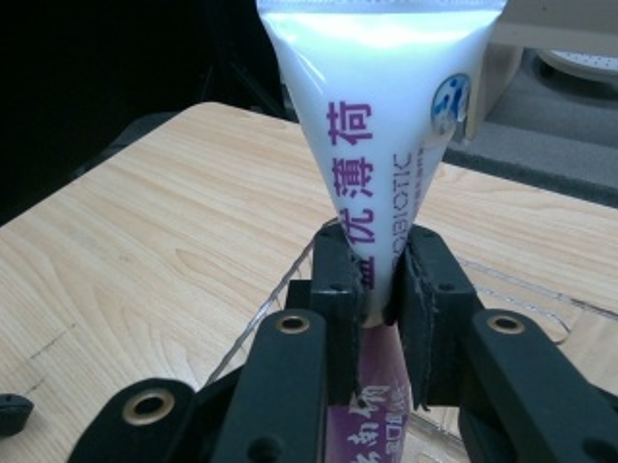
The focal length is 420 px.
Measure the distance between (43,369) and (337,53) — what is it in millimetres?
276

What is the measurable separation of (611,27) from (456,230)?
3.377 ft

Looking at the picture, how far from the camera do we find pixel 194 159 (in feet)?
1.319

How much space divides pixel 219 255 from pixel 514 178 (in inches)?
44.25

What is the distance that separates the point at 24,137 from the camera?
1234 mm

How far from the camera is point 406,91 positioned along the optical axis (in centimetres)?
6.7

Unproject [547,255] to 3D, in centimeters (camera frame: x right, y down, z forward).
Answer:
(15.7, 1.6, 26.5)

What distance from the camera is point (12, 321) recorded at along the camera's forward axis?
291 millimetres

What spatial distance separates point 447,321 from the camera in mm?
74

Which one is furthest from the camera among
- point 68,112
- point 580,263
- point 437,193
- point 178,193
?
point 68,112

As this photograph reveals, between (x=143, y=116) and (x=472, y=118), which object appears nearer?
(x=472, y=118)

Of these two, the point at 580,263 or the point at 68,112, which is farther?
the point at 68,112

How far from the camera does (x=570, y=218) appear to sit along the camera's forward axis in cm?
28.4

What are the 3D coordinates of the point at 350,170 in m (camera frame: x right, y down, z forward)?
(0.008, -0.011, 0.077)

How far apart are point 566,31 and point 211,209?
3.623ft

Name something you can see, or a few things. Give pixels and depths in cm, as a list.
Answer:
- white tube (373, 124): 7.1 cm

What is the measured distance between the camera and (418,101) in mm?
68

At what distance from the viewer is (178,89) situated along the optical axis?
5.111 ft
